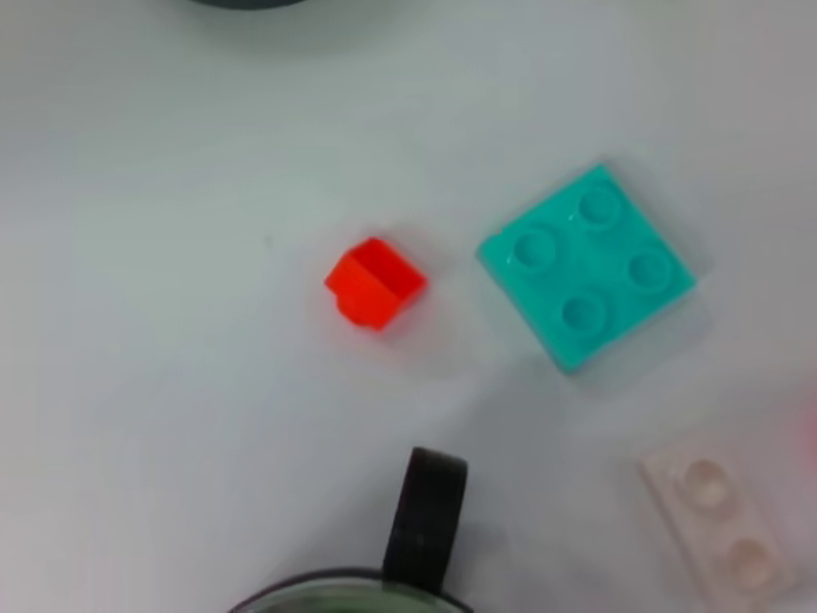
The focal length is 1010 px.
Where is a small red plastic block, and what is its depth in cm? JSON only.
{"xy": [374, 280], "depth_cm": 20.9}
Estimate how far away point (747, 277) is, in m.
0.22
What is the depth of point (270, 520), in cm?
21.4
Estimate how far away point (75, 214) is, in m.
0.23
